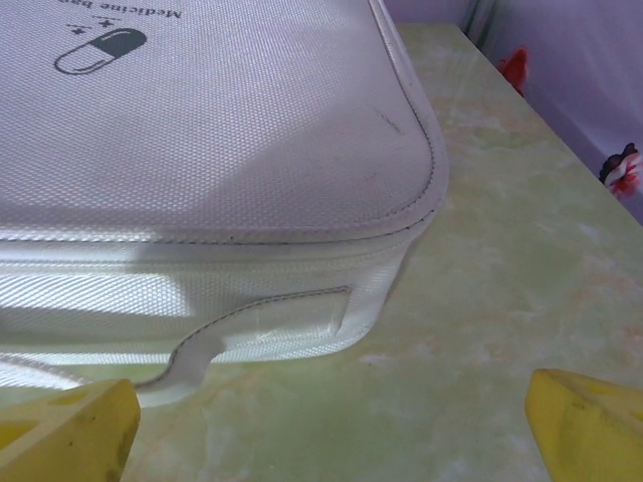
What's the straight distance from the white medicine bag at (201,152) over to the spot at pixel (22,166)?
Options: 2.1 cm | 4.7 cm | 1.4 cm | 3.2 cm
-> 4.7 cm
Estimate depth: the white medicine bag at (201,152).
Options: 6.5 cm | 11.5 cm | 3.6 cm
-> 11.5 cm
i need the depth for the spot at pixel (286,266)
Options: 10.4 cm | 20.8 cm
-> 10.4 cm
